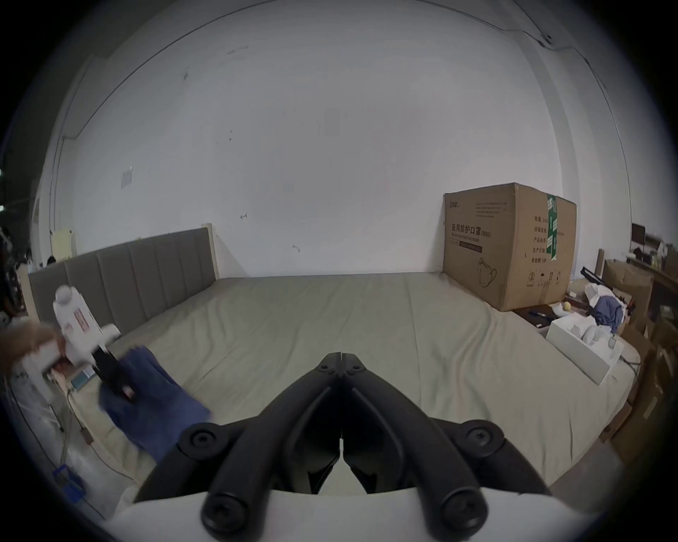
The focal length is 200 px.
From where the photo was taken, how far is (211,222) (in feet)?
3.820

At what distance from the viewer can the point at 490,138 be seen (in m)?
0.924

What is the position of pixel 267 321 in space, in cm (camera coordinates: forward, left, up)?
(65.1, 24.7, -17.4)

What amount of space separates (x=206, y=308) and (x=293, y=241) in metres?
0.633

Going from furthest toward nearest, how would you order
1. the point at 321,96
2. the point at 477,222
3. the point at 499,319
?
the point at 321,96 → the point at 477,222 → the point at 499,319

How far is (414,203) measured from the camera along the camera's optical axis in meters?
1.106

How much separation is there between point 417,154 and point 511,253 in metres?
0.802

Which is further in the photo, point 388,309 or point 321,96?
point 321,96

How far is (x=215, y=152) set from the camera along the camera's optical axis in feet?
3.400

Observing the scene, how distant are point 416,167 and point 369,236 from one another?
0.521m

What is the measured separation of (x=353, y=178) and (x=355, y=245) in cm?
39.4

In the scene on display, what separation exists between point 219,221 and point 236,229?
0.485ft

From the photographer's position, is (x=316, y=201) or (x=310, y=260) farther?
(x=310, y=260)

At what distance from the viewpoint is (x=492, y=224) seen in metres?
0.665

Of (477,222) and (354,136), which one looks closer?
(477,222)

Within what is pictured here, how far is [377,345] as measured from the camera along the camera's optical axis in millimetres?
510

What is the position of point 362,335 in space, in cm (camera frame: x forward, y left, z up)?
(56.2, -7.0, -18.6)

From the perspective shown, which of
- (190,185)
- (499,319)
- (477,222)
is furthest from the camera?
(190,185)

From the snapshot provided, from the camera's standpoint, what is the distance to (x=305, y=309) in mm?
744

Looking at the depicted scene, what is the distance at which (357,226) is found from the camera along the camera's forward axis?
45.43 inches

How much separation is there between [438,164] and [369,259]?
74.5cm

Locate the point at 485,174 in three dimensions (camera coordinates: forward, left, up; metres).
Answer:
(1.005, -0.973, 0.646)

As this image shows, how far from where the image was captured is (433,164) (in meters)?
1.031
